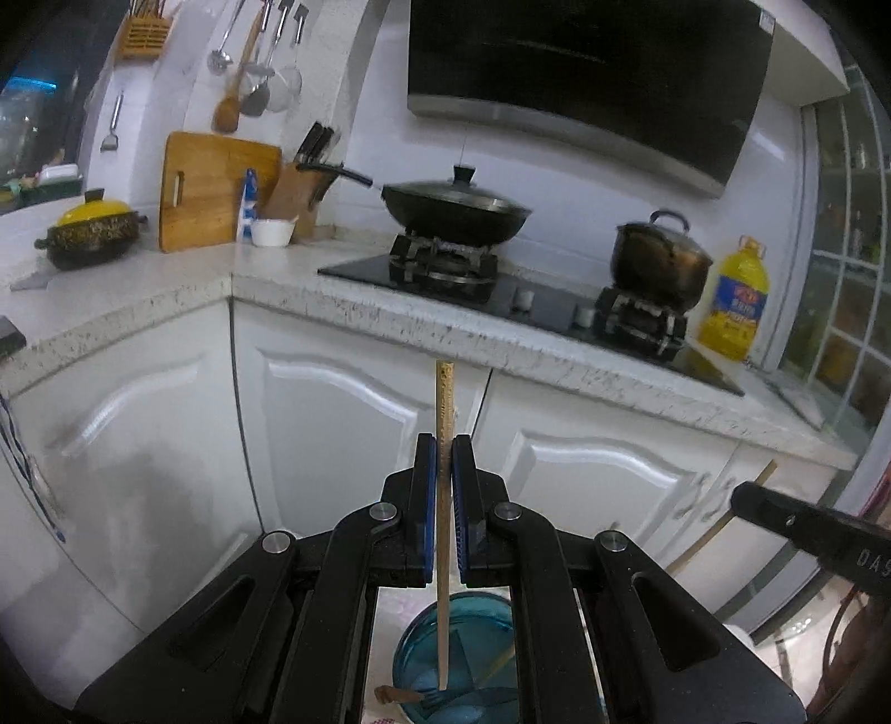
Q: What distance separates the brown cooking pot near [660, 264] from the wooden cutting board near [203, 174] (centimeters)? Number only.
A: 97.9
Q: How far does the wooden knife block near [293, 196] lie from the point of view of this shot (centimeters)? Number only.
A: 73.4
